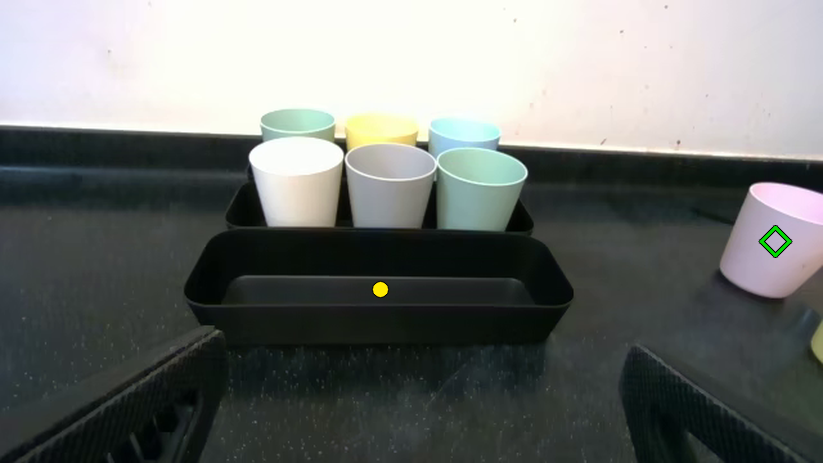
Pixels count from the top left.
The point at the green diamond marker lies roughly 41 cm from the fingertips.
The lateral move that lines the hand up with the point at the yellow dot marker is 3 cm left.
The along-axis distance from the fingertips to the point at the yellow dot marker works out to 21 cm.
